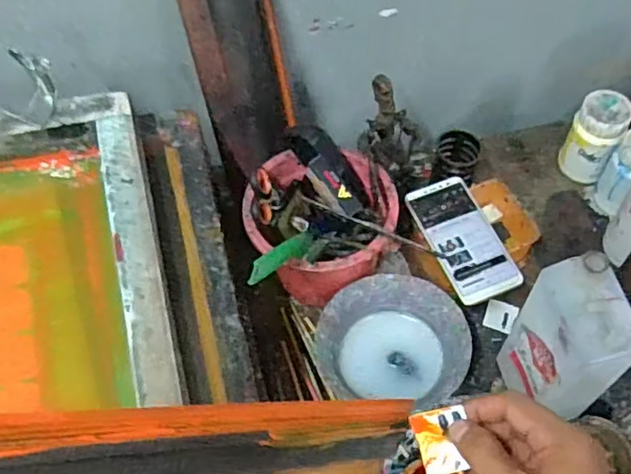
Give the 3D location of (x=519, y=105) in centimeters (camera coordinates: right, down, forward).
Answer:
(32.2, -19.6, 95.6)

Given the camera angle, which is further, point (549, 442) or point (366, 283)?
point (366, 283)

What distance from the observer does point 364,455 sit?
373mm

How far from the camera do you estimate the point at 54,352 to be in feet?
1.69

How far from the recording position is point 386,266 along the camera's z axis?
0.72m

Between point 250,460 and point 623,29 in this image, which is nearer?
point 250,460

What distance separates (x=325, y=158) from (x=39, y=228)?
26.9 cm

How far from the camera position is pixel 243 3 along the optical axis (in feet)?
2.20

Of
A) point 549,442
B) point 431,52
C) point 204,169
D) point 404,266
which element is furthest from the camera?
point 431,52

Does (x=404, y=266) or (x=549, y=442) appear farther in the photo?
(x=404, y=266)

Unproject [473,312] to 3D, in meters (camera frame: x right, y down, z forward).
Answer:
(0.189, 0.091, 0.696)

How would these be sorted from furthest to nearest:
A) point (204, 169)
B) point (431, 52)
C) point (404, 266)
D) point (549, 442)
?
point (431, 52) → point (404, 266) → point (204, 169) → point (549, 442)

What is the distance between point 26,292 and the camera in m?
0.55

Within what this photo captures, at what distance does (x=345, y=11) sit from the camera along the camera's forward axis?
75.3 centimetres

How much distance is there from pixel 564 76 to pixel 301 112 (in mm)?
409

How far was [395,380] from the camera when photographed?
2.055 feet

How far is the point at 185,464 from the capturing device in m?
0.28

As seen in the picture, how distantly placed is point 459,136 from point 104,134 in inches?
15.35

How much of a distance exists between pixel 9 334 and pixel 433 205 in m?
0.44

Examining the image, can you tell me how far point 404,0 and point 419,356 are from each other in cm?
41.0

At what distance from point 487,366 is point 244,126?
378mm

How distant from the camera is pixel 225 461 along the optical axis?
0.981 feet

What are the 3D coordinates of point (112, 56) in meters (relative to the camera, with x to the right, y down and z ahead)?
(-0.210, -0.184, 0.730)
